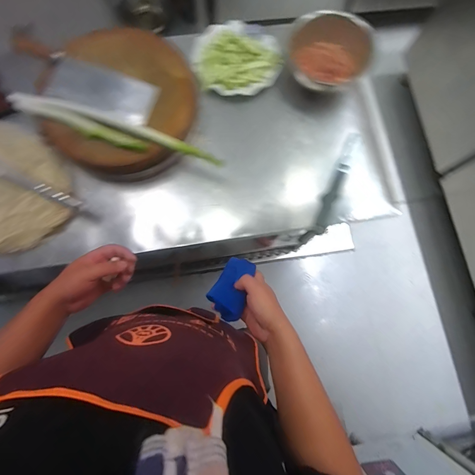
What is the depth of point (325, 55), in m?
0.688
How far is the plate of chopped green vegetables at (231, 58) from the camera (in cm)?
76.4
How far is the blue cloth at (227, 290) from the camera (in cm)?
50.3
